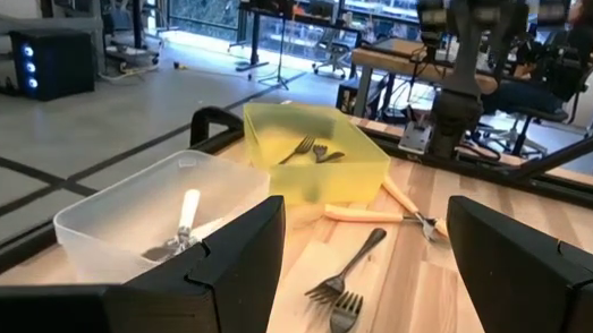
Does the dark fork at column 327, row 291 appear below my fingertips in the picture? yes
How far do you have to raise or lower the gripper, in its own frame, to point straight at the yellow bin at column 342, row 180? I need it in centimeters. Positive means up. -16
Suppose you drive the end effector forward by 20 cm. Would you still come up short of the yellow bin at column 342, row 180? yes
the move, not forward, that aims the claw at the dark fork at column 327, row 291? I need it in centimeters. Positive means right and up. -2, -20
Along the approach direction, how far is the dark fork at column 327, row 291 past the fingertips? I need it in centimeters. 20
